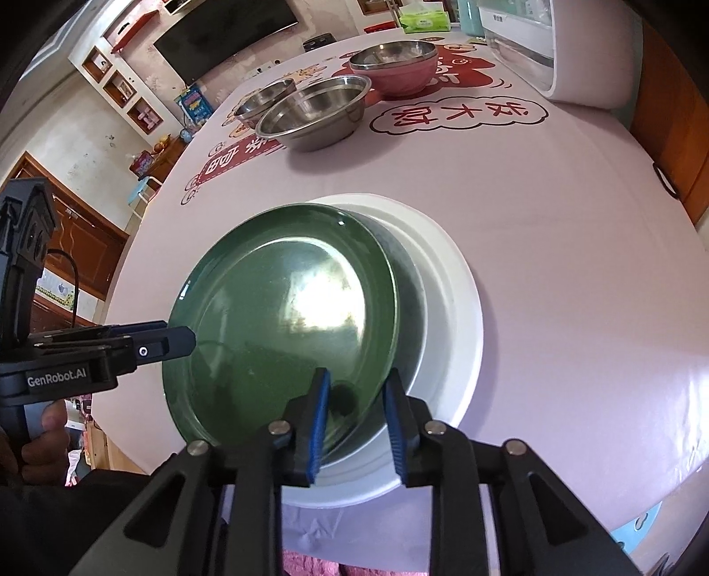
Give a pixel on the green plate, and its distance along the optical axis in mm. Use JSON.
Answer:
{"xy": [283, 319], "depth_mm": 160}

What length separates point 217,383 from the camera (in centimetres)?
15.6

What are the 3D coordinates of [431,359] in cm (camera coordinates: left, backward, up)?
(-4.0, -14.0, -2.9)

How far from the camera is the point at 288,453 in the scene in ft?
0.232

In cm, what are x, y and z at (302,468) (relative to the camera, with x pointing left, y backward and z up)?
(1.5, -6.5, -4.5)

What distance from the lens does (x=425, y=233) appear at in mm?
166

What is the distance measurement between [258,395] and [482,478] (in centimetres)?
12.5

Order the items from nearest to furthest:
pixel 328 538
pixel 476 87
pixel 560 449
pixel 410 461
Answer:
1. pixel 410 461
2. pixel 560 449
3. pixel 328 538
4. pixel 476 87

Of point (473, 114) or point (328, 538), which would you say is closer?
point (328, 538)

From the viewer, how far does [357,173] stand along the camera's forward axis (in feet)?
0.792

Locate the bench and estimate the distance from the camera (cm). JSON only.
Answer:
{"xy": [553, 221], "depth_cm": 15.9}

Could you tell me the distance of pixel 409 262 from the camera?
0.158 metres

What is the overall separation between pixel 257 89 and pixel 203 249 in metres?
0.614

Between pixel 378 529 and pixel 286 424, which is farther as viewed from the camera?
pixel 378 529

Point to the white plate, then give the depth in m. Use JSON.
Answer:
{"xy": [448, 283], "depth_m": 0.150}

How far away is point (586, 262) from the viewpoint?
13.9 cm

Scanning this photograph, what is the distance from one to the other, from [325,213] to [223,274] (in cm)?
9.1

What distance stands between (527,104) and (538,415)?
1.129 ft

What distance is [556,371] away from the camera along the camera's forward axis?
0.125 m

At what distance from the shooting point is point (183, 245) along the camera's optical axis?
307 mm
